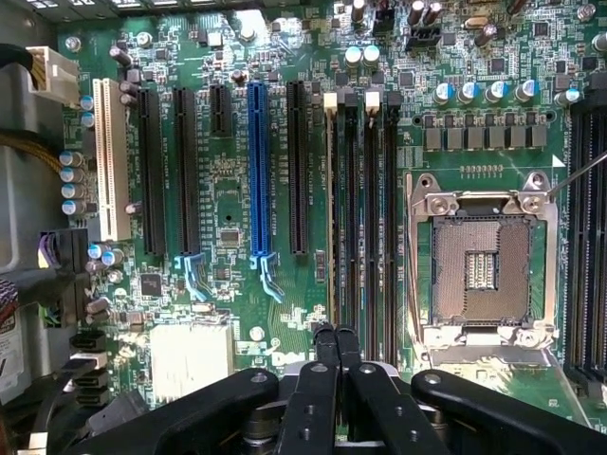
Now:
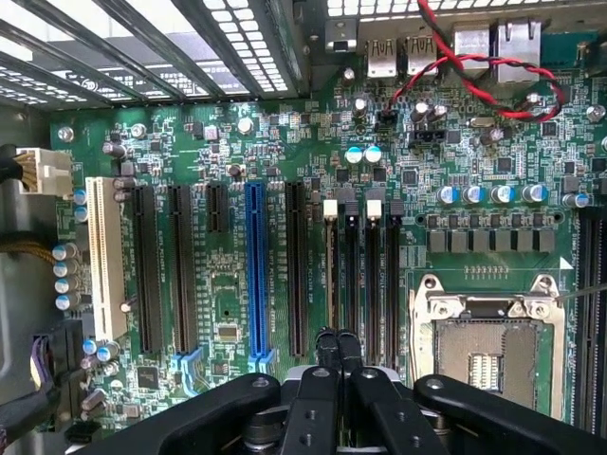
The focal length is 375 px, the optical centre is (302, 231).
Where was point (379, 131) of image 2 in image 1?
[377, 35]
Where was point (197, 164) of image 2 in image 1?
[201, 71]
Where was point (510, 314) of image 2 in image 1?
[505, 210]
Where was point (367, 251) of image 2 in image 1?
[366, 151]
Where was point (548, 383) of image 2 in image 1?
[542, 280]
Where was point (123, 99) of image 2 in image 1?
[129, 5]
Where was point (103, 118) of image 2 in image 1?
[110, 29]
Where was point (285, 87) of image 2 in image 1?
out of view
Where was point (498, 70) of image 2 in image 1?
out of view
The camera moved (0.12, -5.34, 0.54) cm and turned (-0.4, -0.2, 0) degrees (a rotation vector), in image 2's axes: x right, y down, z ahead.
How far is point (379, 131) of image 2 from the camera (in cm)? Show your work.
Match in image 1: (377, 35)
Lens distortion: small
Without the rotation = (377, 35) rotated by (0.4, 0.2, 0) degrees = (379, 32)
Shift in y = 32 - 131 = -99 px
Pixels from centre = 32 - 231 = -199 px
Depth = (focal length * move down - pixels from centre * move ahead) / shift = (375 * (-5.34) - (-199) * 0.54) / (-99) = (-2002.5 - (-107.46)) / (-99) = -1895.04 / (-99) = 19.1 cm
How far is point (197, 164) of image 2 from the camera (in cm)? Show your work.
Match in image 1: (201, 71)
Lens distortion: small
Without the rotation = (201, 71) rotated by (0.4, 0.2, 0) degrees = (202, 68)
Shift in y = 68 - 164 = -96 px
Pixels from centre = 68 - 231 = -163 px
Depth = (focal length * move down - pixels from centre * move ahead) / shift = (375 * (-5.34) - (-163) * 0.54) / (-96) = (-2002.5 - (-88.02)) / (-96) = -1914.48 / (-96) = 19.9 cm
